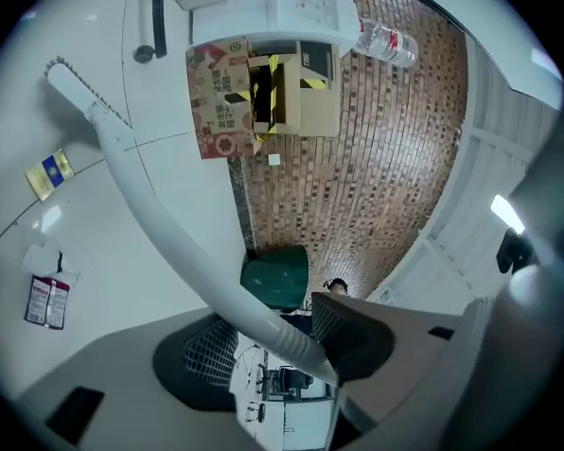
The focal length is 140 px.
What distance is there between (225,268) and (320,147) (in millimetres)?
1205

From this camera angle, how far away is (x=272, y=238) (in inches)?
65.02

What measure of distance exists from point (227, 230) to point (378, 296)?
139.96 inches

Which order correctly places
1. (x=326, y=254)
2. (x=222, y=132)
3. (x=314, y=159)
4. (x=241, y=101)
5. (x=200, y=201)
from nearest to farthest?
(x=241, y=101)
(x=222, y=132)
(x=200, y=201)
(x=314, y=159)
(x=326, y=254)

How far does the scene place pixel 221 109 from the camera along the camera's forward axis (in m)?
0.53

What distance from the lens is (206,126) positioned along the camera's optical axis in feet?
1.87

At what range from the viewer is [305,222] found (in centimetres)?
150.8

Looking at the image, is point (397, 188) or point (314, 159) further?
point (397, 188)

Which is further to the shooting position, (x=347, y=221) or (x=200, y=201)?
(x=347, y=221)

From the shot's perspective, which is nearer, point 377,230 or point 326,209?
point 326,209

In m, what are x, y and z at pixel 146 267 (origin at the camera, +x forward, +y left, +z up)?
(0.335, 0.428, -0.135)

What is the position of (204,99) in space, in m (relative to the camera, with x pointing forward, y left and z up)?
(0.489, 0.358, 0.602)

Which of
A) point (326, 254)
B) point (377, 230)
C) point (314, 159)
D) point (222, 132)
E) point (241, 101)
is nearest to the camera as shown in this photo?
point (241, 101)

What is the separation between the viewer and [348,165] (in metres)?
1.13

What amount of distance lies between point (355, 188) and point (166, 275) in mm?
1501

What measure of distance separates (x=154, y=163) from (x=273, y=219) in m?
1.18

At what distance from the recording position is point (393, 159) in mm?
1062

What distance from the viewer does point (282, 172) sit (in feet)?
3.81

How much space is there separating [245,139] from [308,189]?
0.77m

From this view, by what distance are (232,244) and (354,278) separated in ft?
7.10

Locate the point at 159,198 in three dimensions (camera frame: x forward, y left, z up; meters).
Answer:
(0.403, 0.432, 0.097)

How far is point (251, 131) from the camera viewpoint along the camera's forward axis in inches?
24.05

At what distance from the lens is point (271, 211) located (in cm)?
140.8
